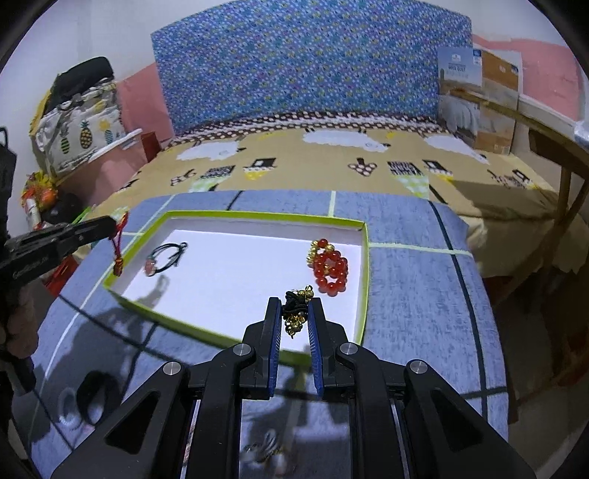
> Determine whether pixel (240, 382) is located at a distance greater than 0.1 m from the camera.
no
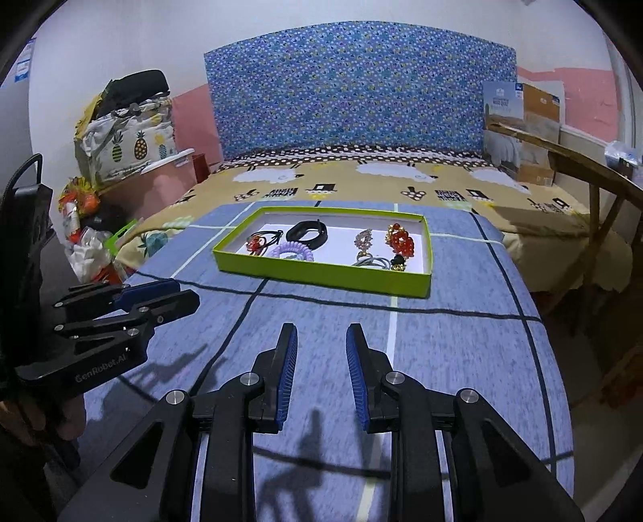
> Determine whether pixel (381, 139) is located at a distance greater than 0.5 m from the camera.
yes
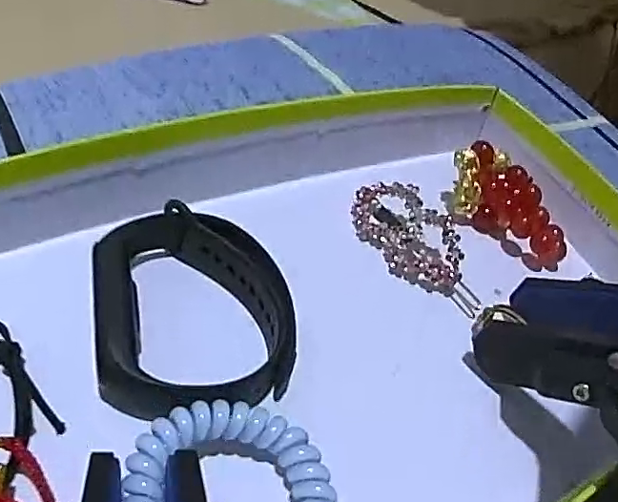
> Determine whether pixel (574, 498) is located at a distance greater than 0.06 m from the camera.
yes
